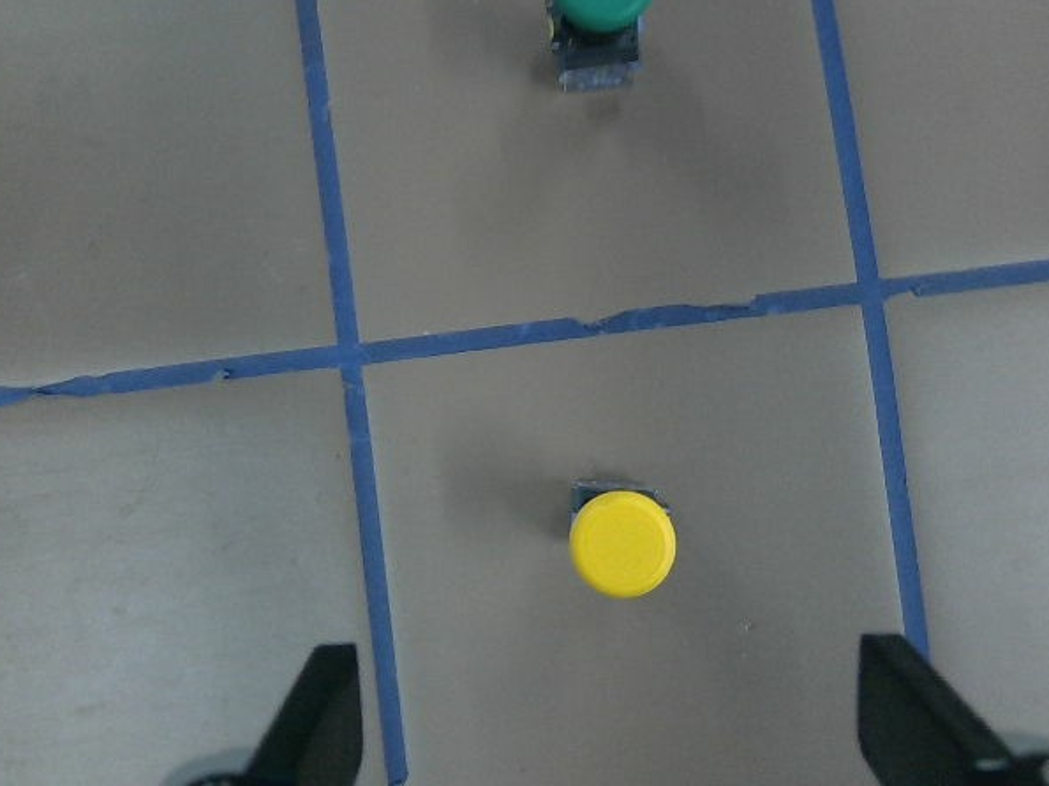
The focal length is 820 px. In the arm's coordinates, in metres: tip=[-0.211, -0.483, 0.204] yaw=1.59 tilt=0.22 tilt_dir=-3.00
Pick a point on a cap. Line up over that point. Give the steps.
Cap: pixel (623, 538)
Spot straight below the gripper: (589, 562)
Gap right in the image ≈ 0.012 m
Gap up in the image ≈ 0.009 m
Image right, in the arm's axes = (cos(yaw), sin(yaw)) = (cos(1.59), sin(1.59)) = (-0.019, 1.000)
Image up, in the arm's axes = (-sin(yaw), cos(yaw)) = (-1.000, -0.019)
Move = gap right × image right + gap up × image up = 0.012 × (-0.019, 1.000) + 0.009 × (-1.000, -0.019) = (-0.009, 0.012) m
New position = tip + move = (-0.211, -0.483) + (-0.009, 0.012) = (-0.220, -0.471) m
Distance to move = √((-0.009)² + 0.012²) = 0.015 m
Already lined up (within 0.02 m)? 0.015 < 0.02, so yes
